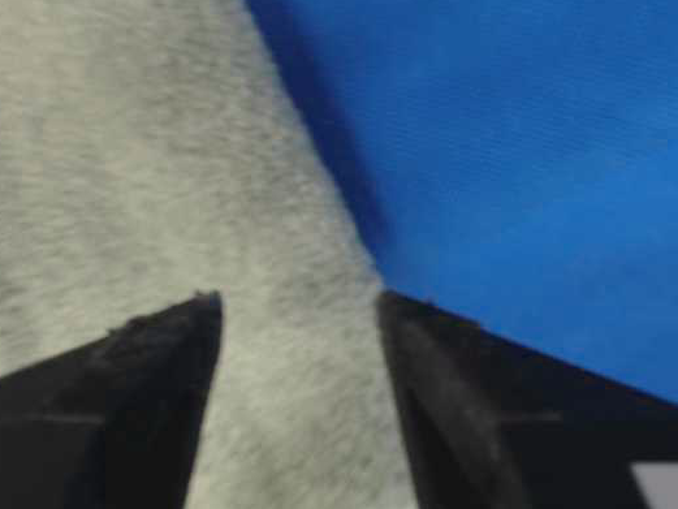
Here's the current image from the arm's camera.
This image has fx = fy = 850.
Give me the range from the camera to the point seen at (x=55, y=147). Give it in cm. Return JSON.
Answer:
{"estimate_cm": 19.1}
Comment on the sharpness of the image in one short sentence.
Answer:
The image is blurry and low in detail.
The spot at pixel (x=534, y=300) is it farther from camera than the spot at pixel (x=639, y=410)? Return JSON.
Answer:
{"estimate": true}
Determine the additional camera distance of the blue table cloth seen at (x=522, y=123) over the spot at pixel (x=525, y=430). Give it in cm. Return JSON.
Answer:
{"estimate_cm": 10.6}
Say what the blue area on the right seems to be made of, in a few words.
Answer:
Woven fabric, by its look
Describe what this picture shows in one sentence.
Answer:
Two dark gripper fingers reach in from the bottom over a pale, fuzzy-looking surface, with a smooth blue surface beside it on the right.
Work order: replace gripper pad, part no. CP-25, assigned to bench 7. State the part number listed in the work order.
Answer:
The part number listed is CP-25.
